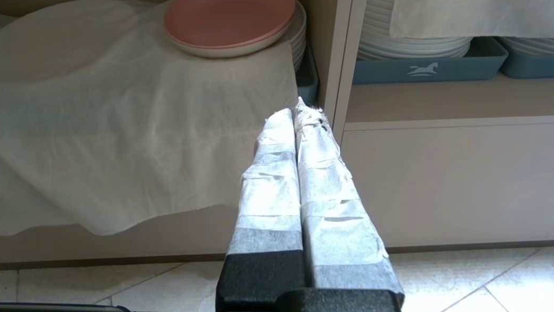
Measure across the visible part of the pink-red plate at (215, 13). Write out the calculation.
Physical size ≈ 19.1 cm
Opposite edges: (164, 18), (295, 7)
Size in pixels = √((295 - 164)² + (18 - 7)²) = 131 px
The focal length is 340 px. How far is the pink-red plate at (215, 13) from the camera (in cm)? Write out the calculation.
Depth = focal length × physical size / size in pixels = 340 × 19.1 / 131 = 49.6 cm
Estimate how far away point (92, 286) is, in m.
0.715
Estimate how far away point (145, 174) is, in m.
0.490
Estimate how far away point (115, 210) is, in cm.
52.6
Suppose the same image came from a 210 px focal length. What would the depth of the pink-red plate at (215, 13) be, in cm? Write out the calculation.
Depth = focal length × physical size / size in pixels = 210 × 19.1 / 131 = 30.6 cm
